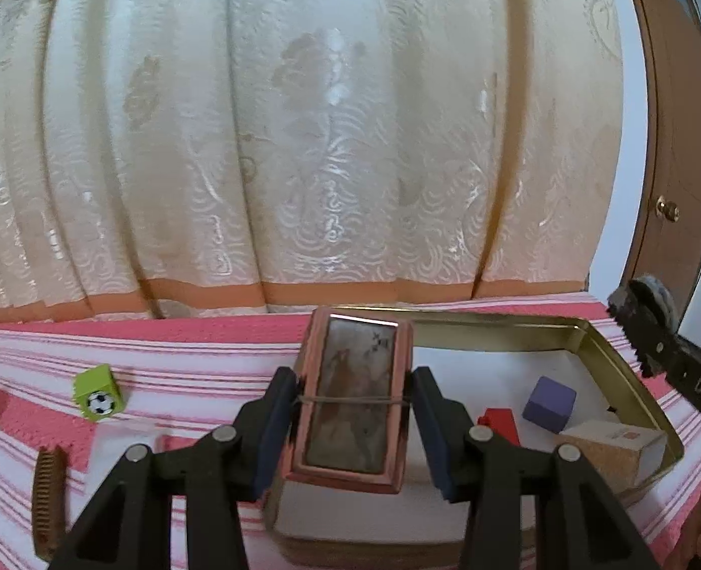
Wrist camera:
Guess how far the spot at 460,318 is from the lens. A rough figure will do. Tell me briefly.
Answer: Roughly 27 centimeters.
Say which is nearer to the lens: the spot at 296,394 or the spot at 107,219. Answer in a sentence.
Answer: The spot at 296,394 sits closer.
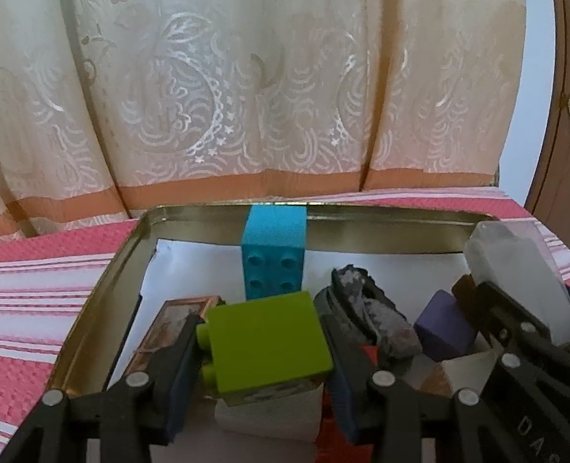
Guess how far the spot at 233,57 is from the lens. A rough figure will do. Tell me briefly.
Answer: Roughly 22 centimeters.
Say which is nearer to the lens: the spot at 64,203 or the spot at 101,87. Answer in a sentence.
Answer: The spot at 101,87 sits closer.
